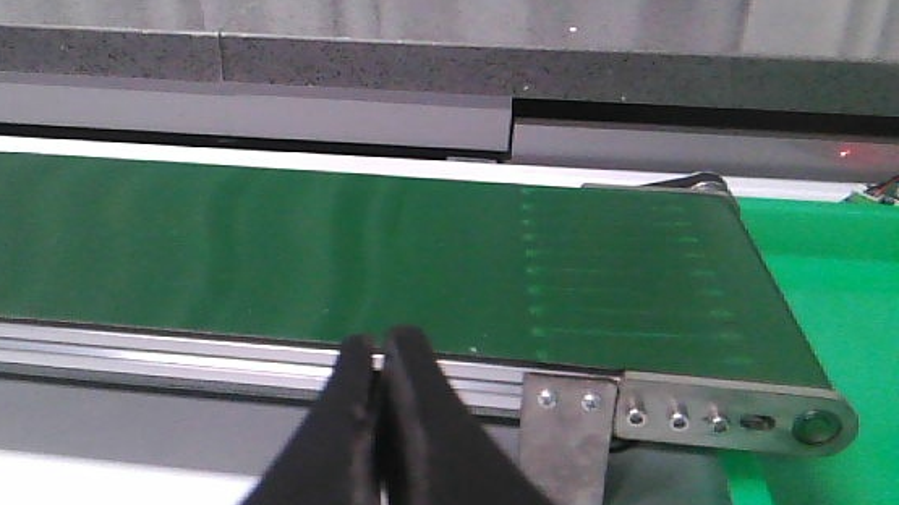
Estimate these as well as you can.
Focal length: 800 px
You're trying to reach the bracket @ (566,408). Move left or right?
right

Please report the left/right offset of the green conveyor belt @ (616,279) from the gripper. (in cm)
10.1 to the right

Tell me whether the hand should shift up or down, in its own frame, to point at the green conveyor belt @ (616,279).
down

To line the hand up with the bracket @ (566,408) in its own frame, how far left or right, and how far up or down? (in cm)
6.7 to the right / 11.6 down

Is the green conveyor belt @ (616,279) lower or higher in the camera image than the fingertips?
higher

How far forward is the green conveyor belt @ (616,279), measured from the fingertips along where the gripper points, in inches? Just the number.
8.5

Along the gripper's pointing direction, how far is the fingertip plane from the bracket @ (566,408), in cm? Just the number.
15.3

